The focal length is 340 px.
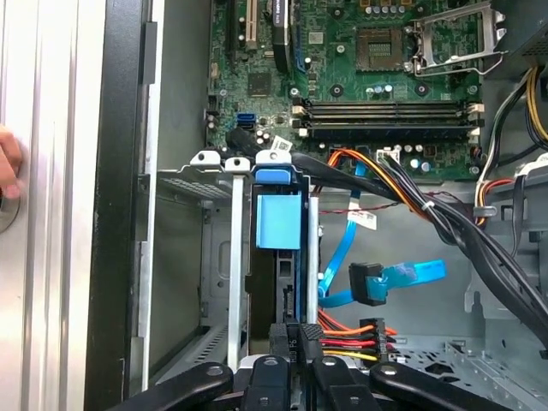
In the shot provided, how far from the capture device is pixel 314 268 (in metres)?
0.173

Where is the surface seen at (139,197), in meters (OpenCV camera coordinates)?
(-0.062, -0.006, 0.157)

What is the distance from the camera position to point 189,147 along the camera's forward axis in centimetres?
25.6

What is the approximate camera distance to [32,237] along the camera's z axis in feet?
1.148

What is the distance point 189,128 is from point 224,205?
8.9 cm

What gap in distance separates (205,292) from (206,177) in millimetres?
159

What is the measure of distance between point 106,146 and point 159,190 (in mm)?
66

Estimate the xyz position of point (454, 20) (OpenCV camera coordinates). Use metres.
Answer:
(0.161, -0.167, 0.297)

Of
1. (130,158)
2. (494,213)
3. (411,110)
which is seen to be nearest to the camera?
(130,158)

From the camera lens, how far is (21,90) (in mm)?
362

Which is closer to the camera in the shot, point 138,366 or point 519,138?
point 138,366

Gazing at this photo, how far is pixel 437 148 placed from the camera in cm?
29.7

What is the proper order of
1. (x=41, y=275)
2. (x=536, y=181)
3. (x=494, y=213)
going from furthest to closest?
(x=41, y=275)
(x=494, y=213)
(x=536, y=181)

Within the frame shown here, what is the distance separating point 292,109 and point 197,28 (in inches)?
4.04

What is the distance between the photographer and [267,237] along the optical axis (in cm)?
16.3

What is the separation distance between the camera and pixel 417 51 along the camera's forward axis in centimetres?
30.0

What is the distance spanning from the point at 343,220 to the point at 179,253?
0.491 ft

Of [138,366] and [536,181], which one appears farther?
[536,181]

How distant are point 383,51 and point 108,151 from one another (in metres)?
0.260

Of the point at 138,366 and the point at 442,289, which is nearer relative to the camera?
the point at 138,366

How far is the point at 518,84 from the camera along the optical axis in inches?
11.88

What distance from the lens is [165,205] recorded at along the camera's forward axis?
23.4 cm

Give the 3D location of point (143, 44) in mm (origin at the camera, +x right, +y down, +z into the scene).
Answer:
(-61, -78, 160)
